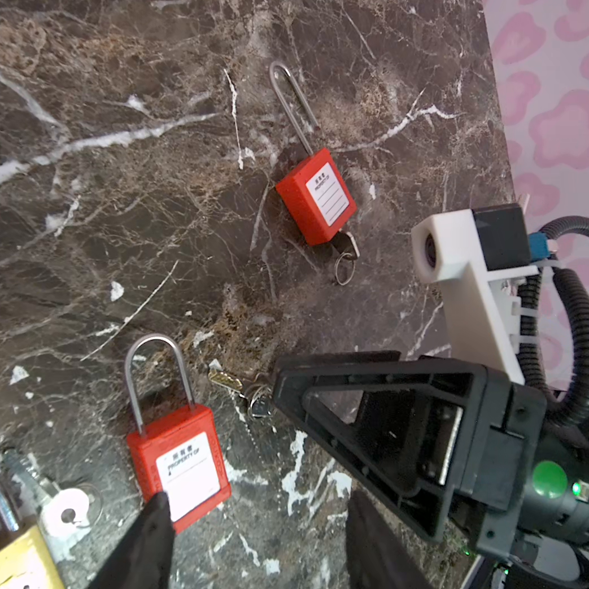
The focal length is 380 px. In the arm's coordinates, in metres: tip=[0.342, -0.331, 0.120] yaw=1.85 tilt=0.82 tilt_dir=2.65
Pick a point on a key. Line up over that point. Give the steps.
Key: pixel (254, 389)
Going straight down, the gripper lands at: (114, 429)
Gap right in the picture ≈ 0.082 m
Gap up in the picture ≈ 0.011 m
Picture right, in the arm's axes = (cos(yaw), sin(yaw)) = (cos(1.85), sin(1.85)) = (-0.276, 0.961)
Picture up, in the arm's axes = (-sin(yaw), cos(yaw)) = (-0.961, -0.276)
Move = gap right * picture right + gap up * picture up = 0.082 * (-0.276, 0.961) + 0.011 * (-0.961, -0.276) = (-0.033, 0.076) m
Goal = tip + move = (0.342, -0.331) + (-0.033, 0.076) = (0.309, -0.255) m
Distance to move = sqrt((-0.033)^2 + 0.076^2) = 0.083 m
Lined up before the move (within 0.02 m)? 0.083 >= 0.02, so no
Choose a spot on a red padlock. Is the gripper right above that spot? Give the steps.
Red padlock: pixel (175, 448)
Going straight down, the gripper lands at: (114, 429)
Gap right in the picture ≈ 0.022 m
Gap up in the picture ≈ -0.007 m
Picture right, in the arm's axes = (cos(yaw), sin(yaw)) = (cos(1.85), sin(1.85)) = (-0.276, 0.961)
Picture up, in the arm's axes = (-sin(yaw), cos(yaw)) = (-0.961, -0.276)
Move = gap right * picture right + gap up * picture up = 0.022 * (-0.276, 0.961) + (-0.007) * (-0.961, -0.276) = (0.001, 0.023) m
Goal = tip + move = (0.342, -0.331) + (0.001, 0.023) = (0.343, -0.308) m
Distance to move = sqrt(0.001^2 + 0.023^2) = 0.023 m
Lined up (within 0.02 m)? 0.023 >= 0.02, so no
